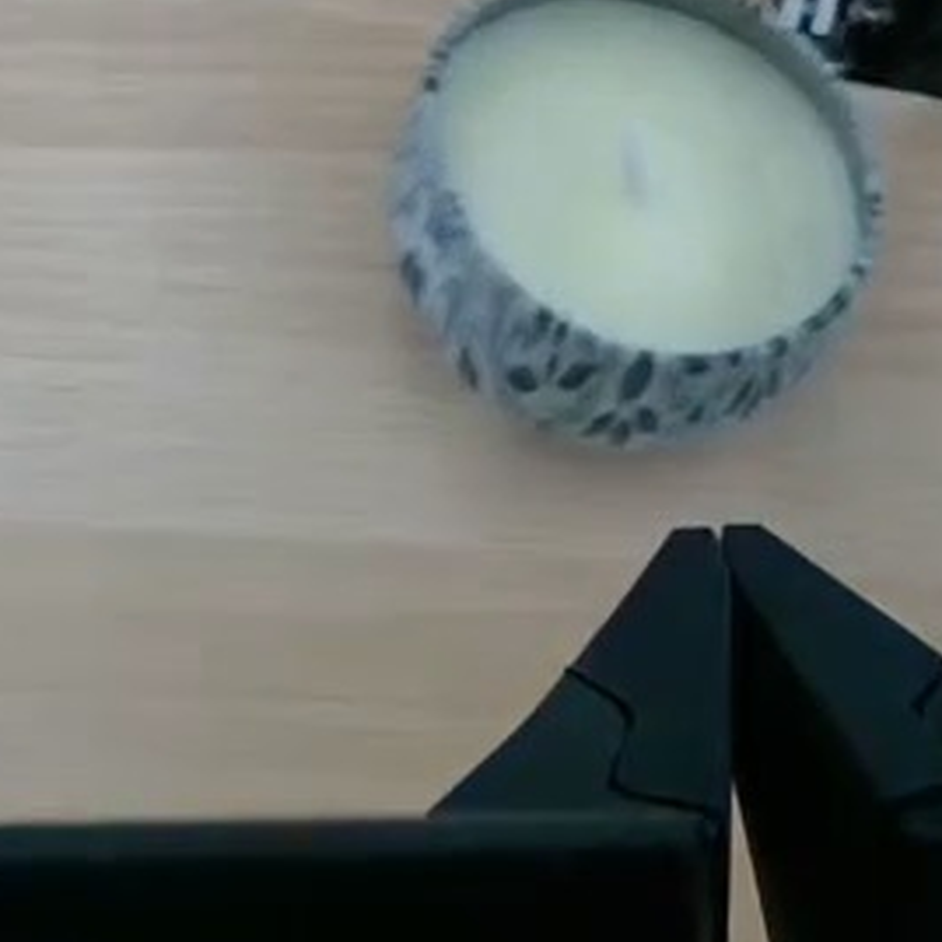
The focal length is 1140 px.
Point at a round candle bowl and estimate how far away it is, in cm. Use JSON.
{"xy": [604, 390], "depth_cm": 13.6}
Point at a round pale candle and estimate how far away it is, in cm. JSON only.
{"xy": [635, 194], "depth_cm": 14.2}
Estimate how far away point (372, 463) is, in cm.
15.0
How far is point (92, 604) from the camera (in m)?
0.14
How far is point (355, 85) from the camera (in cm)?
17.2
